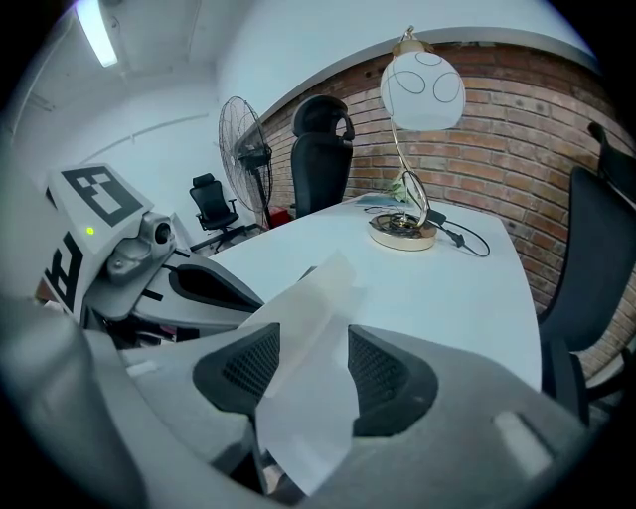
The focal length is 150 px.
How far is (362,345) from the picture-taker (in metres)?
0.086

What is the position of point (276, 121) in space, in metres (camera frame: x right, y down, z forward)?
(-0.348, -1.156, 1.089)

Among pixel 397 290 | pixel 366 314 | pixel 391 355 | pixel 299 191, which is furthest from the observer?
pixel 299 191

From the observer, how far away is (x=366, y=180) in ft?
2.541

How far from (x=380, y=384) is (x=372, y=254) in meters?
0.227

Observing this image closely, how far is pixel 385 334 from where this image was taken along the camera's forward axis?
8.4 cm

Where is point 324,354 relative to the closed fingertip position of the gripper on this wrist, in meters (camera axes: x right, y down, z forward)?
(0.016, 0.052, 0.028)

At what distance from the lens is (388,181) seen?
686mm

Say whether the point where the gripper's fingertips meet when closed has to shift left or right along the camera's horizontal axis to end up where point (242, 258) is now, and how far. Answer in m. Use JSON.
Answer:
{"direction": "left", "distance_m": 0.156}

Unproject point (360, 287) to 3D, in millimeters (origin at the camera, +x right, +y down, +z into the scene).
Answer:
(64, 53, 208)

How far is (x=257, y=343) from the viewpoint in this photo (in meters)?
0.078

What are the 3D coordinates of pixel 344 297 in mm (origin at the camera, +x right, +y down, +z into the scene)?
(39, 63, 196)

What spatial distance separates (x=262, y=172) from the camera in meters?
1.006

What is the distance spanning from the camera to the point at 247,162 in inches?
33.76

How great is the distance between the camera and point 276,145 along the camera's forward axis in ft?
4.057

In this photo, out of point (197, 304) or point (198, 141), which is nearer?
point (197, 304)

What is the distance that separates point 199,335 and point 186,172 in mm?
2864

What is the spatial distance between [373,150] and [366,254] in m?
0.682

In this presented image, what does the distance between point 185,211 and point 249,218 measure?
1.118 m

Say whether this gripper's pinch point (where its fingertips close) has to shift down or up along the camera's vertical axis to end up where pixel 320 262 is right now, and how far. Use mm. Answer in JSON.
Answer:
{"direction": "up", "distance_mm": 31}

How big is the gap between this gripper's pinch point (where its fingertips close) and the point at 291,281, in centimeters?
13.4

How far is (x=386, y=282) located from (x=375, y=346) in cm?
15.1

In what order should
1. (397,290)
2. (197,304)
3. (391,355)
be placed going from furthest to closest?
1. (397,290)
2. (197,304)
3. (391,355)

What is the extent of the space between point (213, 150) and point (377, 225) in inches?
112.58

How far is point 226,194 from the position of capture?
2.297 meters

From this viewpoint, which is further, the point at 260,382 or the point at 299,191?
the point at 299,191

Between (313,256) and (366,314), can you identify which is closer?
(366,314)
